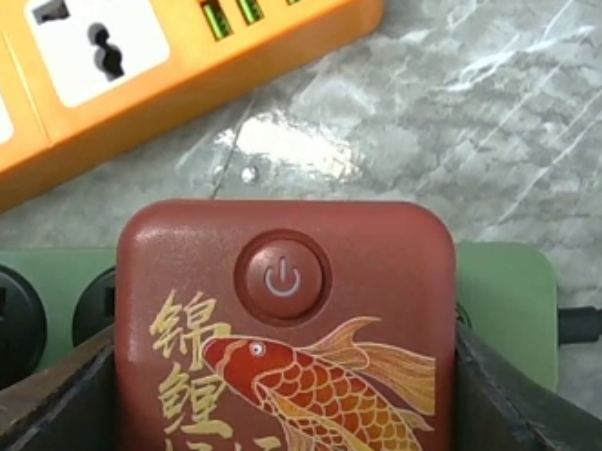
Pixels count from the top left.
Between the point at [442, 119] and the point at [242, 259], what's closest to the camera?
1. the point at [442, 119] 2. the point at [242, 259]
2

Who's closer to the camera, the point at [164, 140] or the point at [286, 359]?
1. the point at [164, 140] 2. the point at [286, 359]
2

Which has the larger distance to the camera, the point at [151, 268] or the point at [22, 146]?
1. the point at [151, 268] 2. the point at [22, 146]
2

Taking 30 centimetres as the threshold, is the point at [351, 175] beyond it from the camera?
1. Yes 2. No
2

